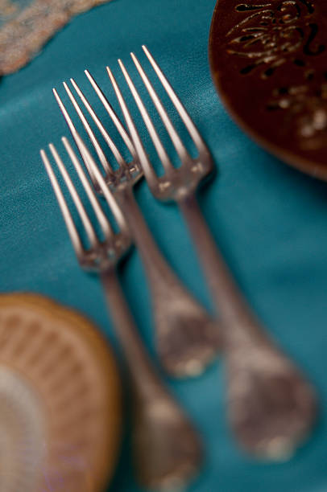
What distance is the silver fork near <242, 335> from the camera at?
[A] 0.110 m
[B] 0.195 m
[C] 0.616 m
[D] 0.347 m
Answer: D
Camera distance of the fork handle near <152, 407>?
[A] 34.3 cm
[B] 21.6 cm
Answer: A
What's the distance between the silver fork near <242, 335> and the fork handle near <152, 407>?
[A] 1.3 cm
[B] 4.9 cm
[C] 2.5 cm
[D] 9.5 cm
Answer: B
